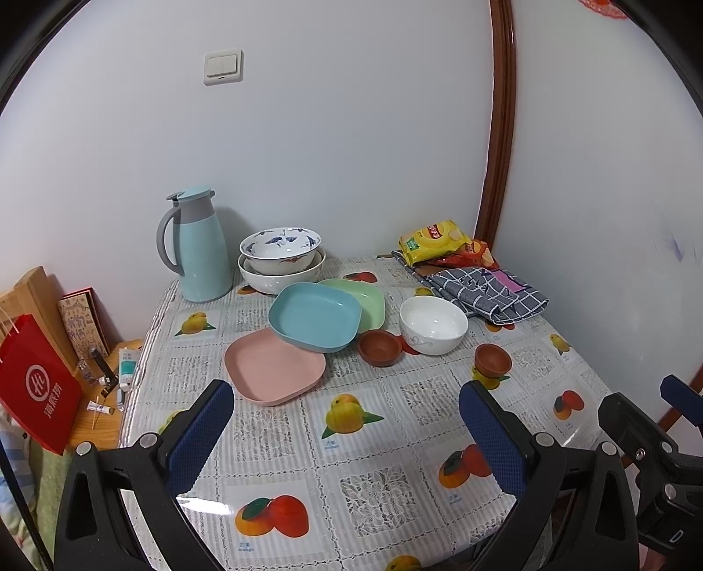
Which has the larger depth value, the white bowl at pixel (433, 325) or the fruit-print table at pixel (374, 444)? The white bowl.
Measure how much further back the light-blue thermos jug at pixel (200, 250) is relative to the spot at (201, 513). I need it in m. 0.277 m.
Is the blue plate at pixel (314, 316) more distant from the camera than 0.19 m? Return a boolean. True
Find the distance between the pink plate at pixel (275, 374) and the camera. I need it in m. 0.392 m.
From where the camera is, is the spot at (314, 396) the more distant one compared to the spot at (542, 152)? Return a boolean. False
